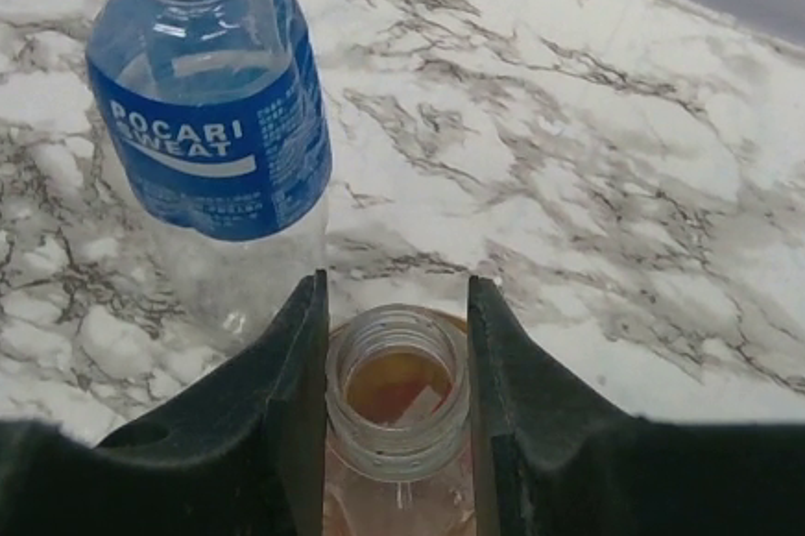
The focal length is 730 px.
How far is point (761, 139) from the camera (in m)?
0.404
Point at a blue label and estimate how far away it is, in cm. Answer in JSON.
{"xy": [233, 170], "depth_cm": 20.0}
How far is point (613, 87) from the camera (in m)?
0.415
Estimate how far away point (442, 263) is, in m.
0.347
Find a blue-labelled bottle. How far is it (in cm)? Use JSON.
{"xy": [200, 54], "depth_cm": 18.1}
